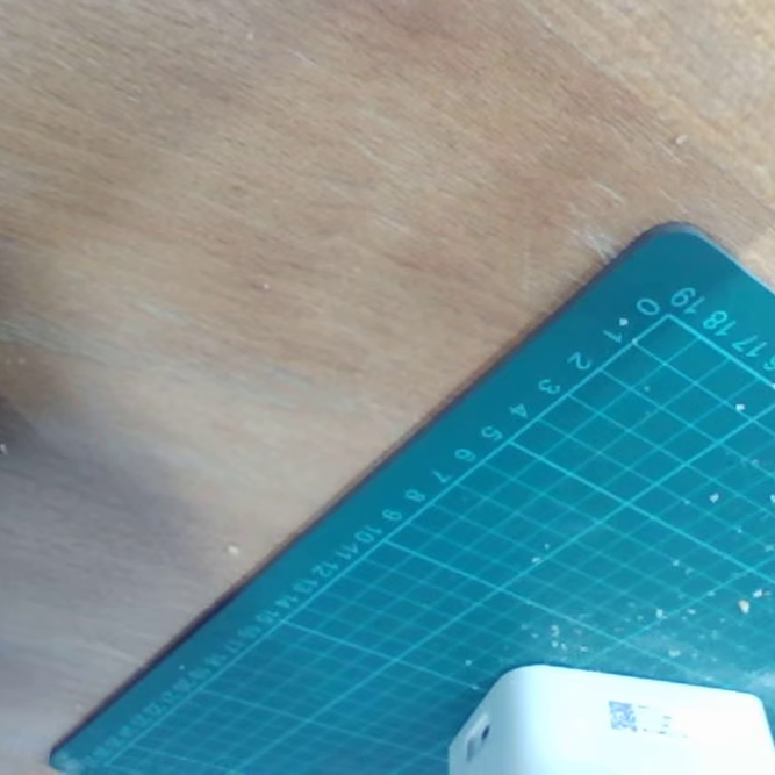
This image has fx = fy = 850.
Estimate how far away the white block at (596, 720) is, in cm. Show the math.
Actual size ≈ 14.2 cm
Edges: (468, 720), (765, 720)
Size in pixels = 765 - 468 = 297 px
Distance from the camera = focal length · actual size / size in pixels = 850 · 14.2 / 297 = 40.6 cm
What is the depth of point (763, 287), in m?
0.248
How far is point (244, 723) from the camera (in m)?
0.422
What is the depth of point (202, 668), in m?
0.386
